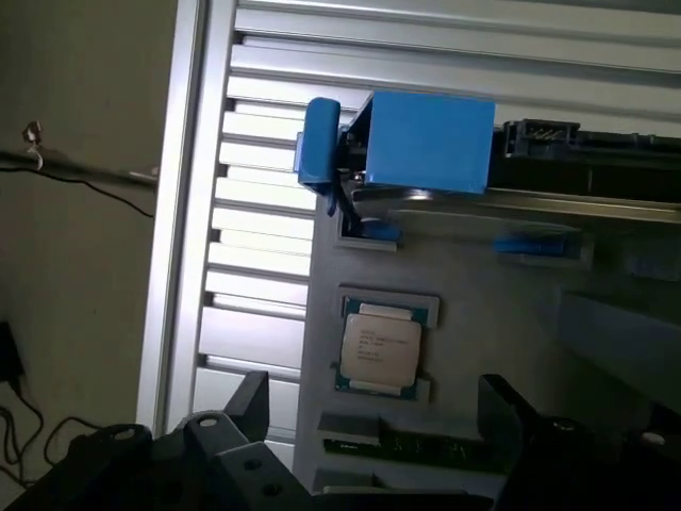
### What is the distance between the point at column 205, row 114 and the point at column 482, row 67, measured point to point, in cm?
16.6 cm

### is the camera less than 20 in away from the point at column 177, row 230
Yes

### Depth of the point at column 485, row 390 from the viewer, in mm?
137 mm from the camera.

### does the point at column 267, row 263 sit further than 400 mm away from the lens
No

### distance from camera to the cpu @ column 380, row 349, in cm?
I'd estimate 23.2 cm.

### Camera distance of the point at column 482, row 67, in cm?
23.9 cm, roughly.

